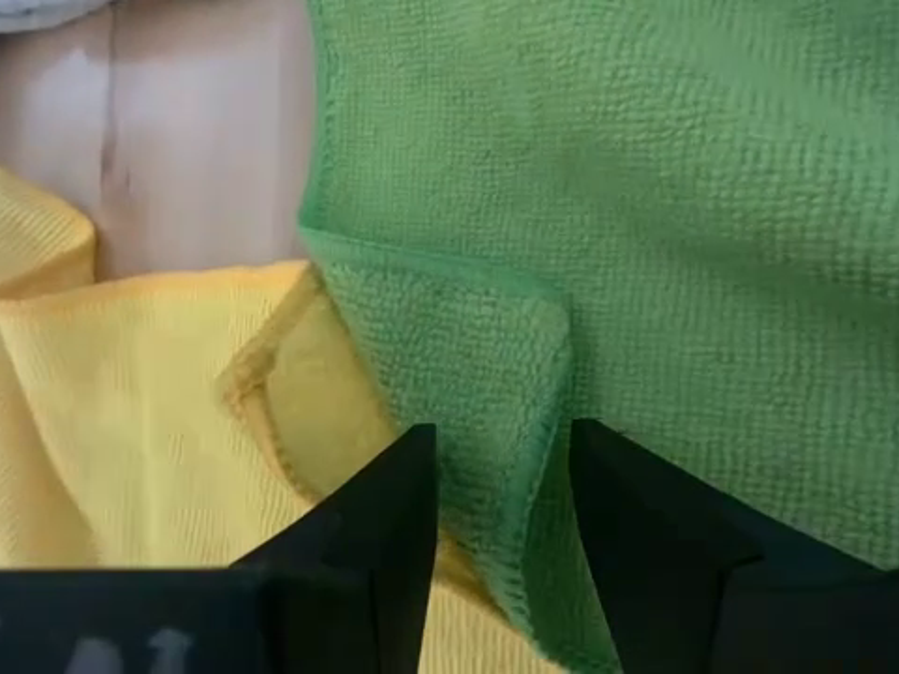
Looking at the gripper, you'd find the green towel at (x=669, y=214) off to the right in this shot.
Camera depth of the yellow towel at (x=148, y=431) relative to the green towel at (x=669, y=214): farther.
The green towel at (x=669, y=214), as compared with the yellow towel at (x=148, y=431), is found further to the right in the image.
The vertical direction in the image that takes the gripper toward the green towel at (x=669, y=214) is up.
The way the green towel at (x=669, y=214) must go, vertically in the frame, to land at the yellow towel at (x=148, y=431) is down.
